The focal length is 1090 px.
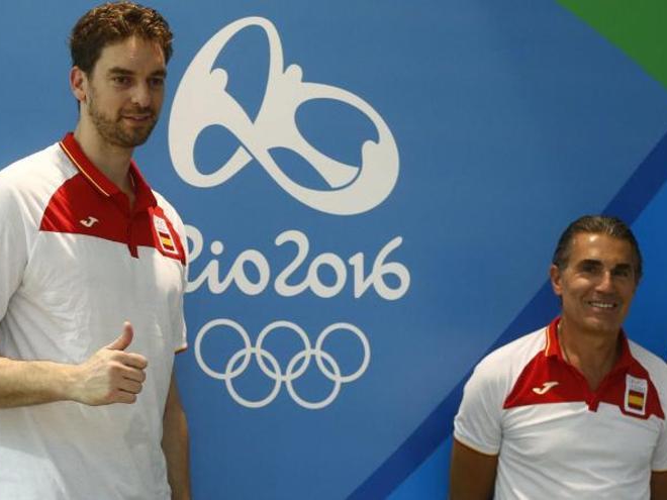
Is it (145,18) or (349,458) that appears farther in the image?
(349,458)

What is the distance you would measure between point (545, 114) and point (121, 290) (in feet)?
5.15

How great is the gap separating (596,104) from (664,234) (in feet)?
1.56

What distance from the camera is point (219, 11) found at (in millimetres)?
3488

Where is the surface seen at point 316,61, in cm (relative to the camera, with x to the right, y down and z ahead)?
(-5, -60, 350)

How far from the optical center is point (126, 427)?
261cm

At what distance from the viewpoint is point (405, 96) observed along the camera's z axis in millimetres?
3501

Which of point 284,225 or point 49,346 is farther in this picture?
point 284,225

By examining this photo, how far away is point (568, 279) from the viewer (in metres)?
3.21

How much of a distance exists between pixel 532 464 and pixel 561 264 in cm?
60

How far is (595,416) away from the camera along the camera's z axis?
312 cm

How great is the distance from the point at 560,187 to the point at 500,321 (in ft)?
1.55

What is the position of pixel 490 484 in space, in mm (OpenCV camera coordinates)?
(475, 708, 3294)

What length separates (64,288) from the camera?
2.53m

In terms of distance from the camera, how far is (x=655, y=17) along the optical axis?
3.50 m

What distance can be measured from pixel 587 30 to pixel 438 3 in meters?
0.49

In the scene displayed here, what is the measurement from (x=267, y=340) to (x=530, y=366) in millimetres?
837

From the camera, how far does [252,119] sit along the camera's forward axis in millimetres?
3493

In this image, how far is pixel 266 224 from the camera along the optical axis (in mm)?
3496

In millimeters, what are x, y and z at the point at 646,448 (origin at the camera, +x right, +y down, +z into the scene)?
(900, 573, 3128)

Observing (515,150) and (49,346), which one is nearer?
(49,346)
